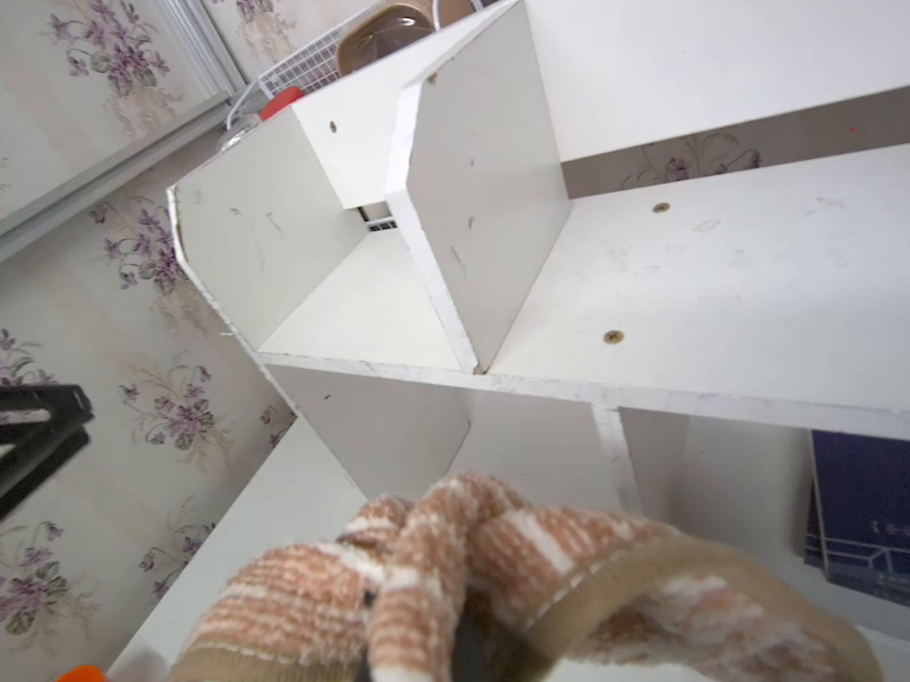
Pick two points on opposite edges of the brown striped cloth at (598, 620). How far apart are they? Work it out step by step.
Real span ≈ 12.0 cm
Edge pixels: (201, 620), (840, 620)
Apparent span = 840 - 201 = 639 px
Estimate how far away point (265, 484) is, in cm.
63.9
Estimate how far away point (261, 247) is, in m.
0.338
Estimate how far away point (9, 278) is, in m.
0.500
